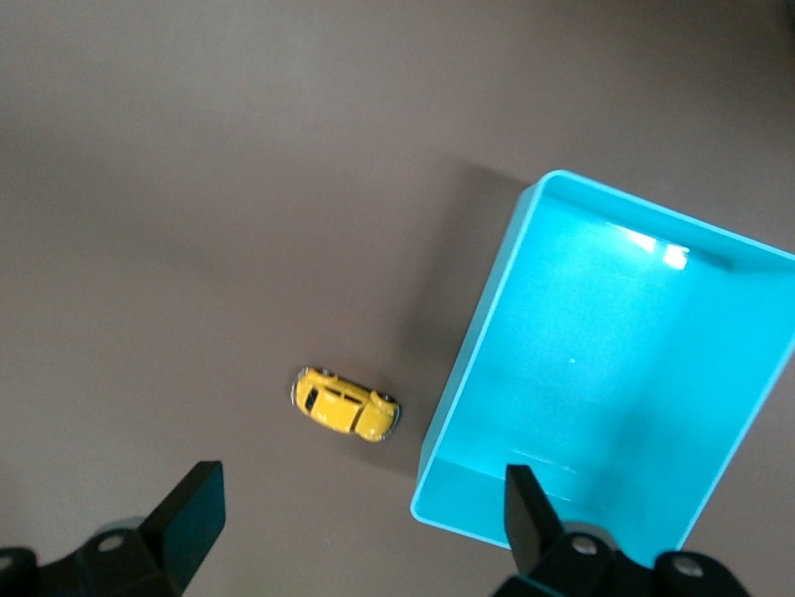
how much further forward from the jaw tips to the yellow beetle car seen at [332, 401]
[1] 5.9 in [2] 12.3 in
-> [2] 12.3 in
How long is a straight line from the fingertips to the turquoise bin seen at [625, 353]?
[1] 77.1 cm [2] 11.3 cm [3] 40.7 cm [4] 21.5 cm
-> [3] 40.7 cm
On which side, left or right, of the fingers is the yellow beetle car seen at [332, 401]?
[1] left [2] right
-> [1] left
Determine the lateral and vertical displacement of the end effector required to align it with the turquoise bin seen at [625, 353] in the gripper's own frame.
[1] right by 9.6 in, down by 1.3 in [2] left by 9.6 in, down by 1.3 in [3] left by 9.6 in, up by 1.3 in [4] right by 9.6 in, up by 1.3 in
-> [1] right by 9.6 in, down by 1.3 in
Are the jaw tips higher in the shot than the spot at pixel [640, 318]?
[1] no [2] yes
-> [1] no
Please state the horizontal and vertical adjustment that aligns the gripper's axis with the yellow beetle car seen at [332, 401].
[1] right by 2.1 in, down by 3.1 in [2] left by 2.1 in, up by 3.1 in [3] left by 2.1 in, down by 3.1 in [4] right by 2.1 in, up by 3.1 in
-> [3] left by 2.1 in, down by 3.1 in
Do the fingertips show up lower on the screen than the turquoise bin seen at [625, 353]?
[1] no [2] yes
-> [2] yes
